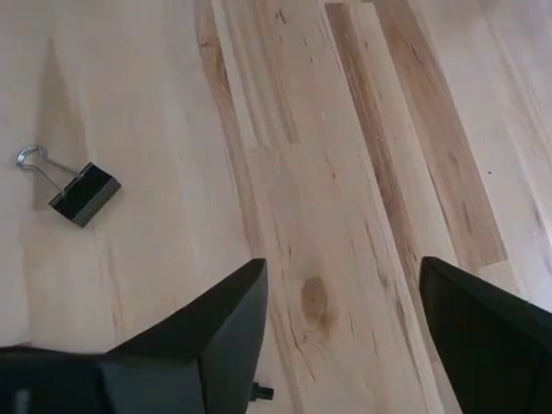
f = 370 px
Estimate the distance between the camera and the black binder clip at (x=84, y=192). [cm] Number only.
21.8
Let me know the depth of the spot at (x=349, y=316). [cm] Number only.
23.4
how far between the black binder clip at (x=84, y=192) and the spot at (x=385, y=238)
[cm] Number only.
18.7
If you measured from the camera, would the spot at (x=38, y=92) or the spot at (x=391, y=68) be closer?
spot at (x=38, y=92)
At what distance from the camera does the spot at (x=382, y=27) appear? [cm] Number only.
29.5
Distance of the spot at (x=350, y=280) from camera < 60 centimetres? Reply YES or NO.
YES
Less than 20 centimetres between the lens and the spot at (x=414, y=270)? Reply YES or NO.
NO
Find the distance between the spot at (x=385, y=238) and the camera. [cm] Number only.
25.1
